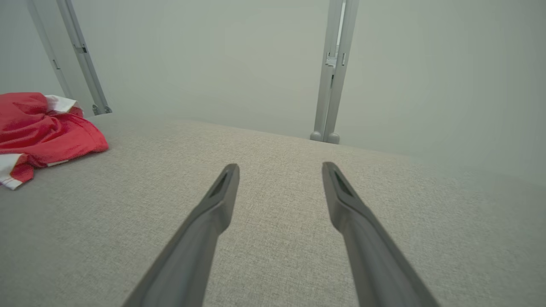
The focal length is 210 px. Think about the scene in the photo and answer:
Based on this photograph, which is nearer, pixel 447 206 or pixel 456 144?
pixel 447 206

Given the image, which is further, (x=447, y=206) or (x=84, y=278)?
(x=447, y=206)

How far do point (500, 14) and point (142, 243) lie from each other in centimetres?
86.8

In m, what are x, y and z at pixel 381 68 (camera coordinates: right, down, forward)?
(0.321, -0.246, 0.612)

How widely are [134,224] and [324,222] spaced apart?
8.49 inches

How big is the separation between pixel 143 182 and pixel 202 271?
10.88 inches

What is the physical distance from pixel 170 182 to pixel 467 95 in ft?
2.61

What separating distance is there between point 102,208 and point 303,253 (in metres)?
0.25

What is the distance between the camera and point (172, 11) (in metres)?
0.66

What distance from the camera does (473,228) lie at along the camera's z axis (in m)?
0.24

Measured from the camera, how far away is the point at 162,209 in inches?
9.92

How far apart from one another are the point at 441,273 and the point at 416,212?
0.267 ft

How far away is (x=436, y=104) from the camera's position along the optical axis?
62.4 centimetres

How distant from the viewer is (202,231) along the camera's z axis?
7.3cm

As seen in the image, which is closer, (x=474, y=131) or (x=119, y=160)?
(x=119, y=160)

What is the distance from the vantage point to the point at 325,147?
406 mm

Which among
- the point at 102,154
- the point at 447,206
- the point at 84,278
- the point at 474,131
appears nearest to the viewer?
the point at 84,278

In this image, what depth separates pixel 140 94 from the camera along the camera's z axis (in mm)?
850

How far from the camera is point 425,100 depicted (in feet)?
2.05

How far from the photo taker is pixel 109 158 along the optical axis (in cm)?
34.4

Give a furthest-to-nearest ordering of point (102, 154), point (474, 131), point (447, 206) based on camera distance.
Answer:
1. point (474, 131)
2. point (102, 154)
3. point (447, 206)

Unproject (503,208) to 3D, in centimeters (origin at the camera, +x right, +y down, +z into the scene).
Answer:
(32.3, 7.8, 27.8)

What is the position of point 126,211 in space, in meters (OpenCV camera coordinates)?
(-0.175, 0.071, 0.248)
